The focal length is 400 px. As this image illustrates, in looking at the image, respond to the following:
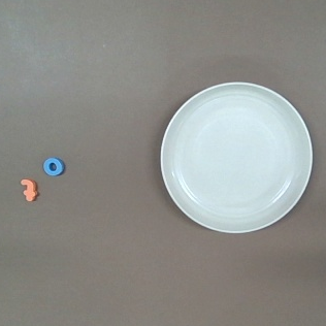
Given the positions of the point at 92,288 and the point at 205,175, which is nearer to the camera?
the point at 205,175

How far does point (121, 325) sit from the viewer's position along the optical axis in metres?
0.60

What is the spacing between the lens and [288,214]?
1.789ft

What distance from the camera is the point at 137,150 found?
0.56 m

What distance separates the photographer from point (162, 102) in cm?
54.7

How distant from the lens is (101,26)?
1.787ft

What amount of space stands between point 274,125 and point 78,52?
0.28 m

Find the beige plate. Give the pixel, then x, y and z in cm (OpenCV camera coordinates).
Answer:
(236,158), at (10.1, -0.6, 54.1)

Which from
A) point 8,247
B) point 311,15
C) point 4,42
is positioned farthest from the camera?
point 8,247

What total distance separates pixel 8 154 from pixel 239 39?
0.35 meters

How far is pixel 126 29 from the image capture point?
54.1 centimetres

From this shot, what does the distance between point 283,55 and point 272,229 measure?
0.778 feet

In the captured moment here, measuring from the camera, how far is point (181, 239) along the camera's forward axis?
0.57 metres

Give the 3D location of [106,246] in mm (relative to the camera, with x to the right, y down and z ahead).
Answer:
(-81, 121, 583)

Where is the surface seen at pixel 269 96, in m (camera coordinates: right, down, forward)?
(0.137, -0.085, 0.510)

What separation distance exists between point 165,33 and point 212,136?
147mm

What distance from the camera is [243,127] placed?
534 mm

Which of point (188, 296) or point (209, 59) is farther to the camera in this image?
point (188, 296)
